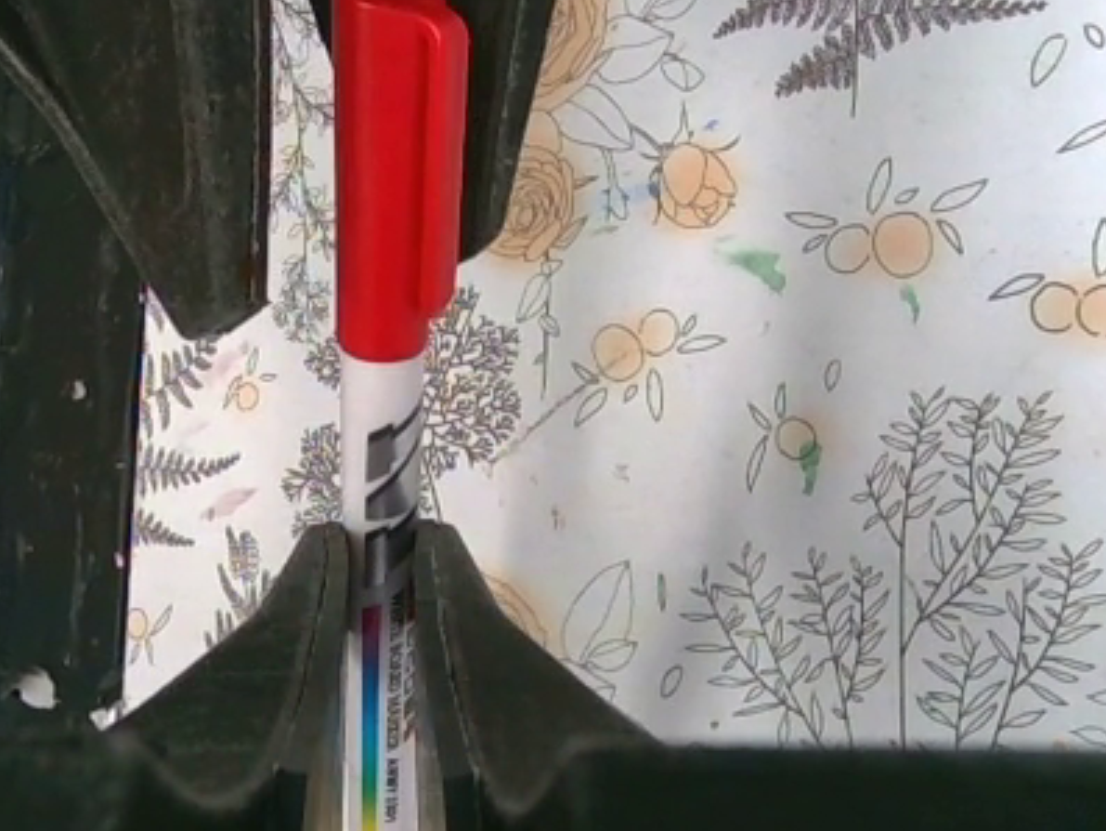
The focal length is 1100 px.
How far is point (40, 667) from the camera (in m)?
0.328
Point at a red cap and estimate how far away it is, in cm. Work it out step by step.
Position in the image: (399, 34)
Endpoints: (338, 163), (461, 163)
Apparent span = 461 - 338 = 123 px
Actual span ≈ 1.3 cm
Depth = focal length · actual span / apparent span = 1100 · 1.3 / 123 = 11.6 cm
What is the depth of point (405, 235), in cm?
11.7
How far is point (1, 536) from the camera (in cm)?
33.9
